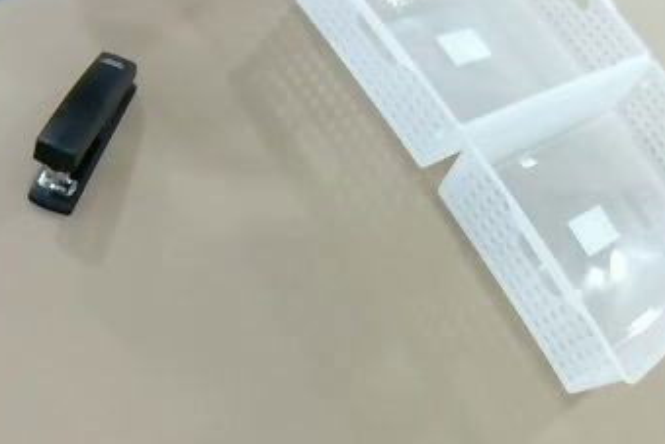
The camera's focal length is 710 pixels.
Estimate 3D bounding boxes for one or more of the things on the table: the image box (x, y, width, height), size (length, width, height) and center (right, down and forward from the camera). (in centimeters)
1. black stapler: [29, 53, 108, 162], [10.9, 3.9, 6.0], [-16.2, -6.4, 45.8] cm

